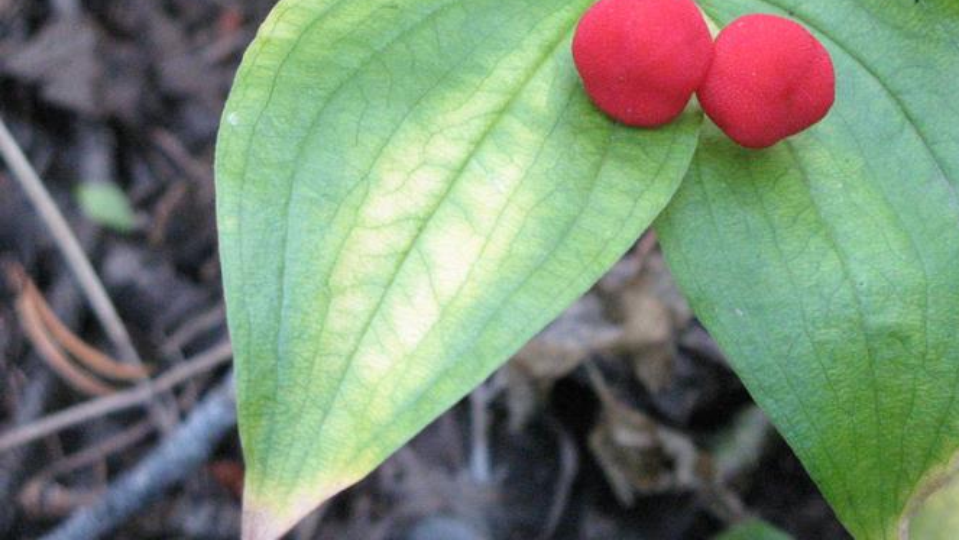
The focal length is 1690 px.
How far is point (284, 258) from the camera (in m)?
0.11
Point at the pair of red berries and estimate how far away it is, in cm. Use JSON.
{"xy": [686, 61], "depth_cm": 11.7}
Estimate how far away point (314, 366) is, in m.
0.11
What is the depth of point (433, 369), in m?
0.11
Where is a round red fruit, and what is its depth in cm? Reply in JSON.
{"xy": [642, 52], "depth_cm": 11.5}
